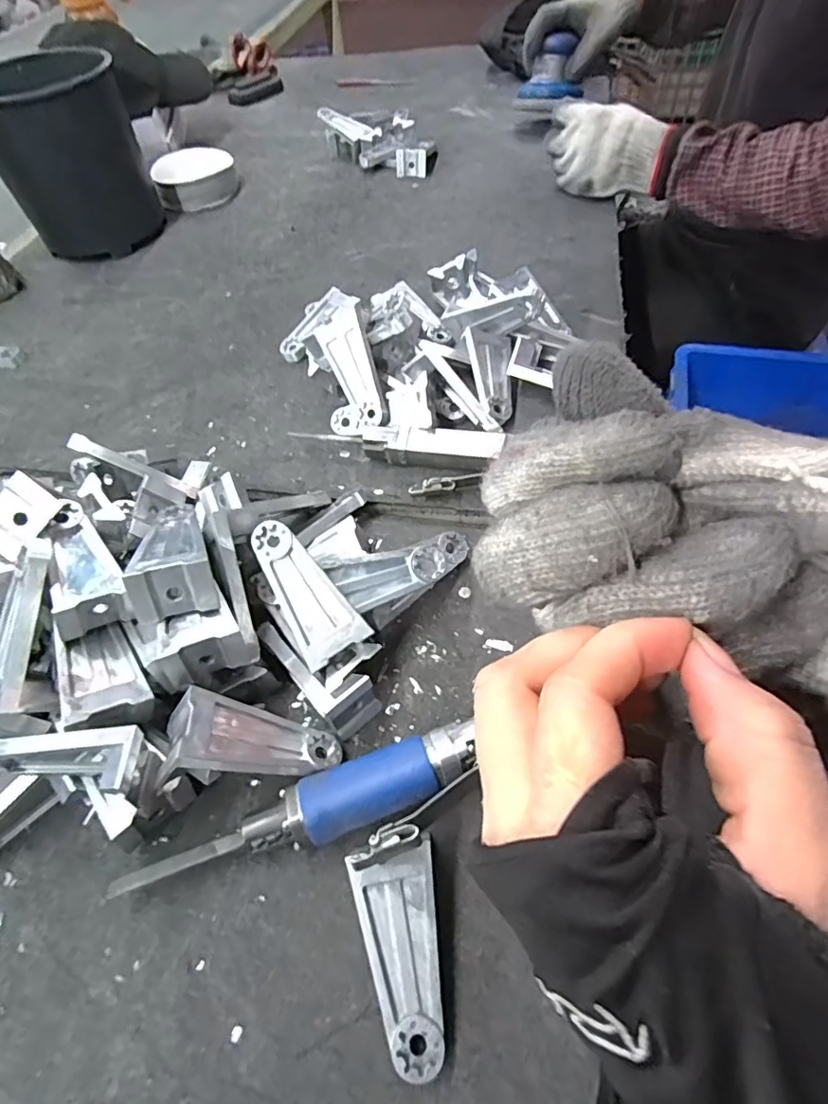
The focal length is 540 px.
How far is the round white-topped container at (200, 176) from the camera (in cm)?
79.1
